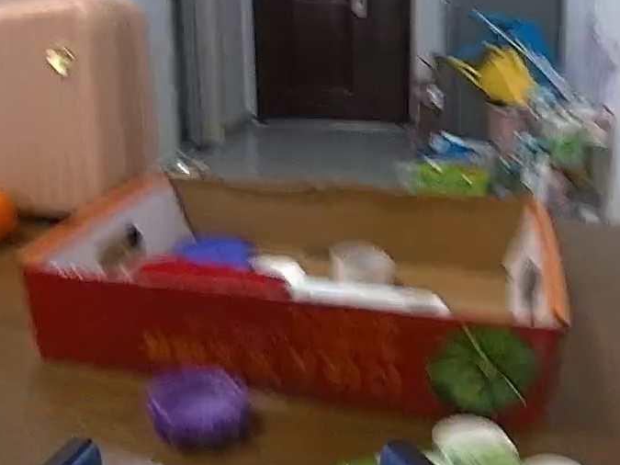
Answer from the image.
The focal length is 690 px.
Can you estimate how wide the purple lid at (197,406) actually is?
5.3 centimeters
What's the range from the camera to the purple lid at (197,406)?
35.8 centimeters
